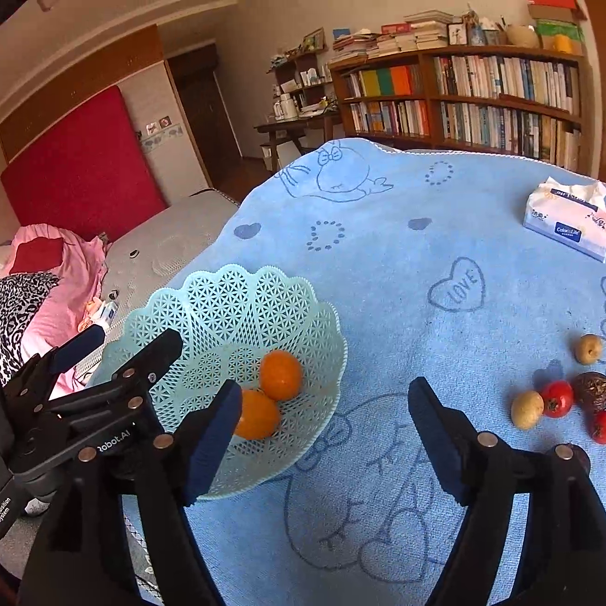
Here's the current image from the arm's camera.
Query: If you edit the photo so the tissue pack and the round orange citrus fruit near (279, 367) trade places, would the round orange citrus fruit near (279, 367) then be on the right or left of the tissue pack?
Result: right
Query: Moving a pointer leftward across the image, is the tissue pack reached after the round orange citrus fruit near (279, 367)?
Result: no
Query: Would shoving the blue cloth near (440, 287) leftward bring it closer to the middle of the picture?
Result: yes
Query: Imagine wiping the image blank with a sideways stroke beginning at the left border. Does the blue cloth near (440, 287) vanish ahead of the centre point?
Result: no
